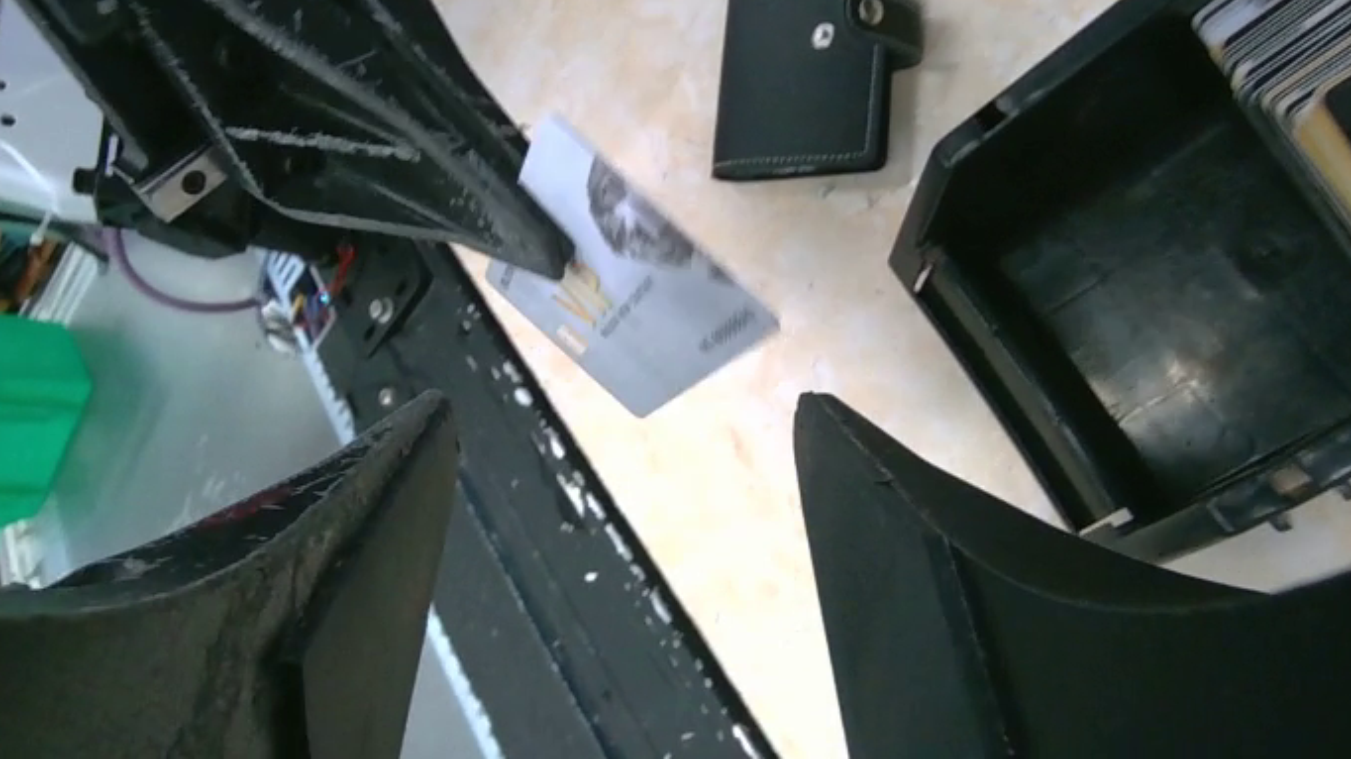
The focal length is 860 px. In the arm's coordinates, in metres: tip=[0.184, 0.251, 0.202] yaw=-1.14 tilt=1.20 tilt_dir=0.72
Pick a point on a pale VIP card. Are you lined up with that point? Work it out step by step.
Pale VIP card: pixel (648, 314)
Where the gripper would land, going straight down: (958, 452)
Error right in the image ≈ -0.006 m
Error up in the image ≈ 0.019 m
Image right, in the arm's axes = (cos(yaw), sin(yaw)) = (cos(-1.14), sin(-1.14)) = (0.418, -0.909)
Image up, in the arm's axes = (-sin(yaw), cos(yaw)) = (0.909, 0.418)
Move = error right × image right + error up × image up = -0.006 × (0.418, -0.909) + 0.019 × (0.909, 0.418) = (0.015, 0.013) m
New position = tip + move = (0.184, 0.251) + (0.015, 0.013) = (0.199, 0.264) m
Length of the move = √(0.015² + 0.013²) = 0.01985 m
Lined up (within 0.02 m)? 0.01985 < 0.02, so yes
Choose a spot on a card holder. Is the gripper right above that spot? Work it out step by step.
Card holder: pixel (823, 34)
Where the gripper would land, going straight down: (958, 452)
Error right in the image ≈ -0.033 m
Error up in the image ≈ 0.161 m
Image right, in the arm's axes = (cos(yaw), sin(yaw)) = (cos(-1.14), sin(-1.14)) = (0.418, -0.909)
Image up, in the arm's axes = (-sin(yaw), cos(yaw)) = (0.909, 0.418)
Move = error right × image right + error up × image up = -0.033 × (0.418, -0.909) + 0.161 × (0.909, 0.418) = (0.133, 0.097) m
New position = tip + move = (0.184, 0.251) + (0.133, 0.097) = (0.317, 0.348) m
Length of the move = √(0.133² + 0.097²) = 0.165 m
Lined up (within 0.02 m)? 0.165 ≥ 0.02, so no
